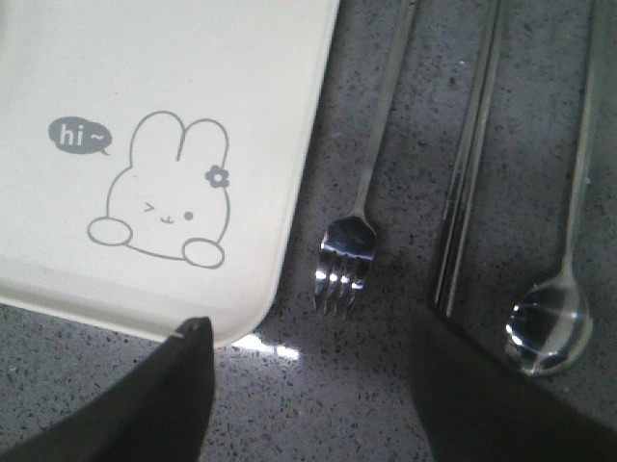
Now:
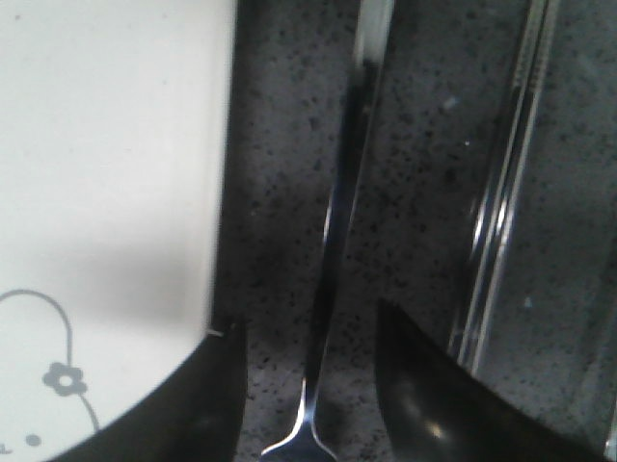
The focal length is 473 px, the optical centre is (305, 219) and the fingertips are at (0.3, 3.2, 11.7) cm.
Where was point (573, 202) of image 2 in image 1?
[527, 103]
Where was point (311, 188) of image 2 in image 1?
[372, 82]
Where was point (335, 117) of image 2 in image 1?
[388, 43]
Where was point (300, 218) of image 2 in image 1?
[364, 98]
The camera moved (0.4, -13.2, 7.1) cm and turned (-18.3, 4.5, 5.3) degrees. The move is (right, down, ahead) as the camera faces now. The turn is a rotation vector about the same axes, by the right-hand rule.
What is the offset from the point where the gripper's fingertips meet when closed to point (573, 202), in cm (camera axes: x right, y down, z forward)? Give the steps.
Same point in image 1: (527, 103)
Lens distortion: small
With the camera's turn undone = (527, 103) rotated by (18.3, -4.5, -5.3) degrees = (492, -92)
Shift in y = -92 - 202 = -294 px
Pixels from centre = -92 - 219 = -311 px
Depth = (focal length * move down - pixels from centre * move ahead) / shift = (473 * (-13.2) - (-311) * 7.1) / (-294) = (-6243.6 - (-2208.1)) / (-294) = -4035.5 / (-294) = 13.7 cm
Right of the camera = (x - centre x) * depth / focal length = (573 - 305) * 13.7 / 473 = 7.8 cm
Down from the camera = (y - centre y) * depth / focal length = (202 - 219) * 13.7 / 473 = -0.5 cm
From the fingertips = (right, down, depth) - fingertips = (7.8, -0.5, 13.7) - (0.3, 3.2, 11.7) = (7.5, -3.7, 2.0) cm
Would the fingertips close on that exact spot? no
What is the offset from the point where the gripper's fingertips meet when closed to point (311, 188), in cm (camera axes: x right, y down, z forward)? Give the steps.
Same point in image 1: (372, 82)
Lens distortion: small
With the camera's turn undone = (372, 82) rotated by (18.3, -4.5, -5.3) degrees = (319, -109)
Shift in y = -109 - 188 = -297 px
Pixels from centre = -109 - 219 = -328 px
Depth = (focal length * move down - pixels from centre * move ahead) / shift = (473 * (-13.2) - (-328) * 7.1) / (-297) = (-6243.6 - (-2328.8)) / (-297) = -3914.8 / (-297) = 13.2 cm
Right of the camera = (x - centre x) * depth / focal length = (311 - 305) * 13.2 / 473 = 0.2 cm
Down from the camera = (y - centre y) * depth / focal length = (188 - 219) * 13.2 / 473 = -0.9 cm
From the fingertips = (right, down, depth) - fingertips = (0.2, -0.9, 13.2) - (0.3, 3.2, 11.7) = (-0.1, -4.1, 1.5) cm
Would the fingertips close on that exact spot? no
